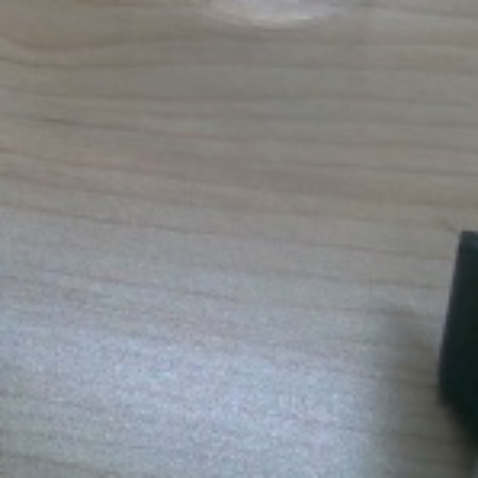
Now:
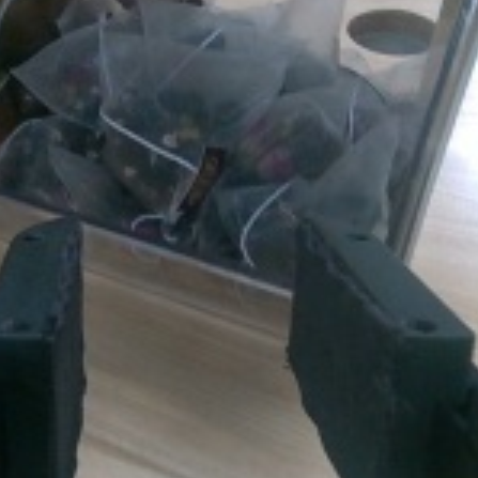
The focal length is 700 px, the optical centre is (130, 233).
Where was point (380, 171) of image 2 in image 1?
out of view
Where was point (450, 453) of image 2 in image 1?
on the gripper
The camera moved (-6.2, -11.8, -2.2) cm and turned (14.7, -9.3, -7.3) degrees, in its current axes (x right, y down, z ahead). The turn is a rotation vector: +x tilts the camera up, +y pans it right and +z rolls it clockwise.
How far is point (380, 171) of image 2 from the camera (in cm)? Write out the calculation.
Match in image 1: out of view, so can't triangulate
Depth by eye ≈ 18.5 cm
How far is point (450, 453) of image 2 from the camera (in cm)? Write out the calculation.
Match in image 1: it moves with the camera, so can't triangulate
Depth by eye ≈ 7.3 cm
